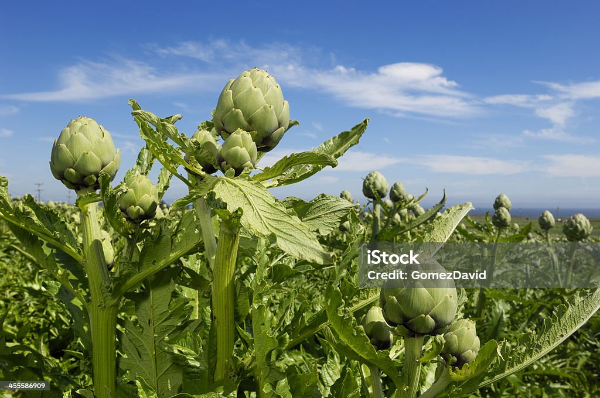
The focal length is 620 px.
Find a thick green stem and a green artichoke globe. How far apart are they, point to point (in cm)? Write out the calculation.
Thick green stem: at (224, 295), depth ≈ 80.1 cm
Green artichoke globe: at (253, 109), depth ≈ 80.6 cm
Offset across the image ≈ 24.4 cm
Depth offset = 80.6 − 80.1 = 0.5 cm
Distance = √(offset across the image² + depth offset²) = √(24.4² + 0.5²) = 24.4 cm
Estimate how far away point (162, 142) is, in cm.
76.2
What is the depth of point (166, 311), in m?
0.96
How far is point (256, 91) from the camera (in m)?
0.80
